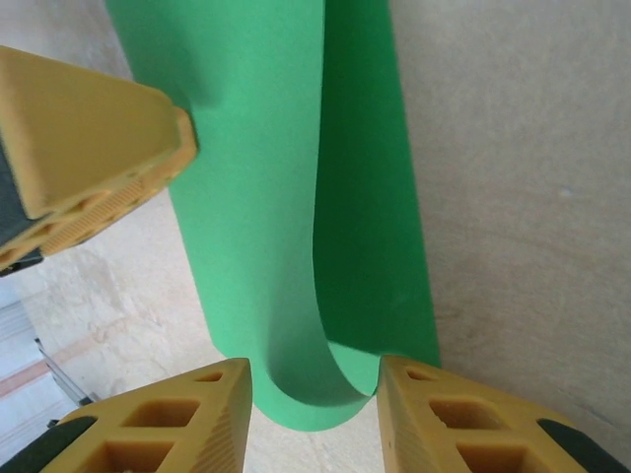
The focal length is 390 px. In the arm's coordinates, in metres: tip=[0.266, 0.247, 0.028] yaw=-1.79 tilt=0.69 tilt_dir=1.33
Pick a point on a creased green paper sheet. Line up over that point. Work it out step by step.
Creased green paper sheet: at (310, 271)
Going straight down, the gripper lands at: (354, 339)
Gap right in the picture ~ -0.015 m
Gap up in the picture ~ 0.015 m
Picture right, in the arm's axes = (cos(yaw), sin(yaw)) = (cos(-1.79), sin(-1.79)) = (-0.217, -0.976)
Picture up, in the arm's axes = (-sin(yaw), cos(yaw)) = (0.976, -0.217)
Move = gap right * picture right + gap up * picture up = -0.015 * (-0.217, -0.976) + 0.015 * (0.976, -0.217) = (0.018, 0.011) m
Goal = tip + move = (0.266, 0.247) + (0.018, 0.011) = (0.284, 0.258) m
Distance to move = sqrt(0.018**2 + 0.011**2) = 0.021 m
Lined up before the move (within 0.02 m)? 0.021 >= 0.02, so no
